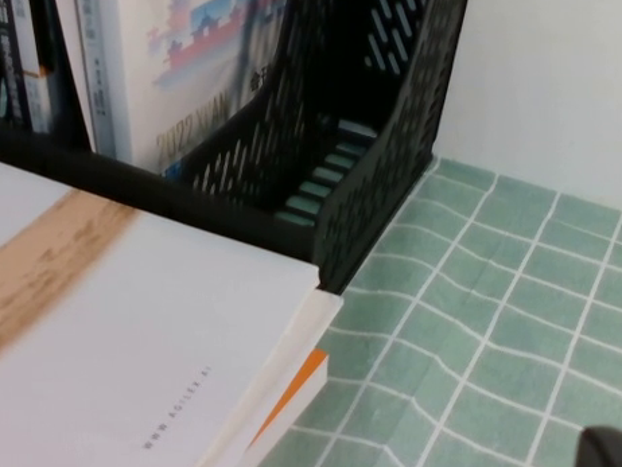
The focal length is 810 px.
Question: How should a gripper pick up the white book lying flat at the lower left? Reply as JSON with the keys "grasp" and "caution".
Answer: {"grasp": "Pinch the book firmly across its thickness at an exposed edge", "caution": "Keep the covers closed and avoid bending the pages"}

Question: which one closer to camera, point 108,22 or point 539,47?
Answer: Point 108,22.

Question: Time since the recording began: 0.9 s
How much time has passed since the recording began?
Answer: 0.9 seconds

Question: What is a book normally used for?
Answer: Reading

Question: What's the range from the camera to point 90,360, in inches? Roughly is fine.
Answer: ~14 in.

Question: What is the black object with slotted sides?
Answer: It is a plastic storage basket.

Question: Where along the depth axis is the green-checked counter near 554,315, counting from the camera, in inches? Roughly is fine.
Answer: ~20 in.

